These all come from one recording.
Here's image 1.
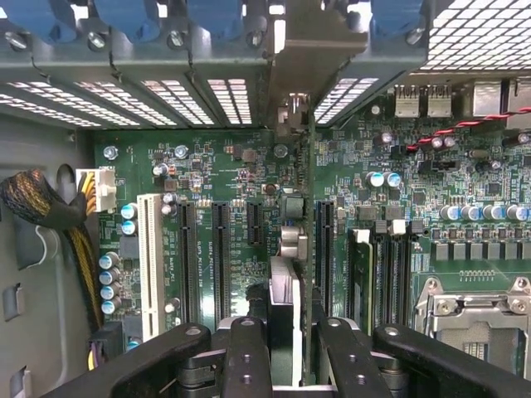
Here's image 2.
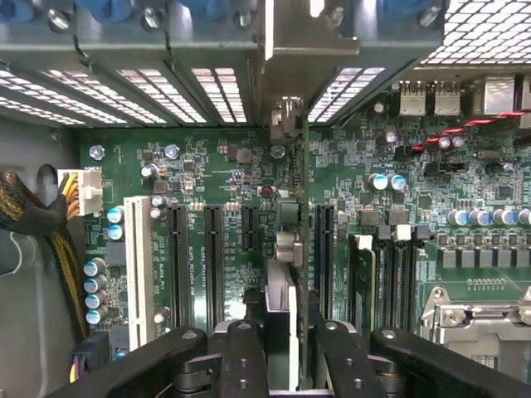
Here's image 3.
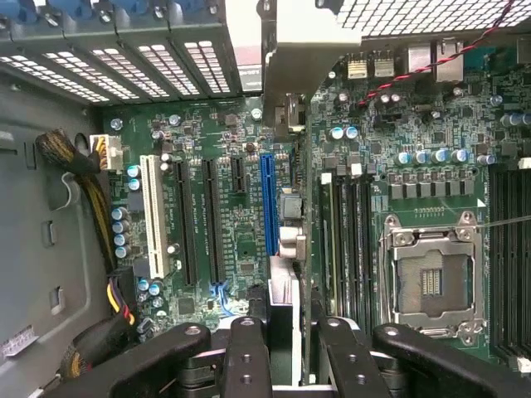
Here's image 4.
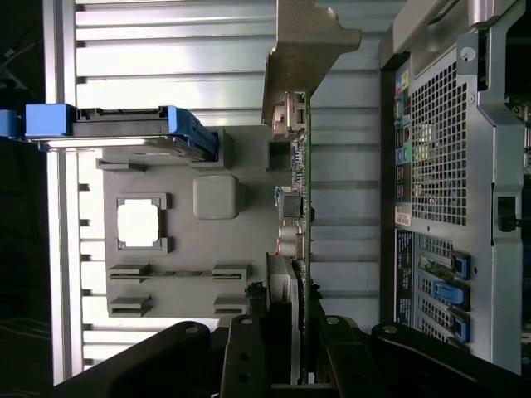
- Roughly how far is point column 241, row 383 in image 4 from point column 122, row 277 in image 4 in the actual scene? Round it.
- 0.30 meters
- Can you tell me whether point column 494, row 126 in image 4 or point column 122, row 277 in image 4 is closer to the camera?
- point column 494, row 126 in image 4
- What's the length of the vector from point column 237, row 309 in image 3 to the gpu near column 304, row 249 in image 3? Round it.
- 0.14 meters
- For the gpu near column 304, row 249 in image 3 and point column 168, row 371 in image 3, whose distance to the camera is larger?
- the gpu near column 304, row 249 in image 3
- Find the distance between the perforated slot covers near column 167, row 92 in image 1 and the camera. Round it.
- 0.11 meters
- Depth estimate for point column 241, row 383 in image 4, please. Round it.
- 0.07 meters
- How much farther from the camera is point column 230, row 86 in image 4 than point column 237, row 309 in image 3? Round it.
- 0.11 meters
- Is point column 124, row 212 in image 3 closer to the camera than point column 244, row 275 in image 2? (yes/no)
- no
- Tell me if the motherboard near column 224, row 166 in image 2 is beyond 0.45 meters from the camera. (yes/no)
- no
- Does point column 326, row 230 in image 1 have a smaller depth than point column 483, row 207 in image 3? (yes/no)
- yes
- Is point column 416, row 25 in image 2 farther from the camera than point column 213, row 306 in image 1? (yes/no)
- no
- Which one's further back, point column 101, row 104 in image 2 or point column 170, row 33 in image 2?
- point column 101, row 104 in image 2
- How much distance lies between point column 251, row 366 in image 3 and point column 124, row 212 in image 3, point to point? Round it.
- 0.18 meters
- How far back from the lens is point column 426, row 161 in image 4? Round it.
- 0.27 meters
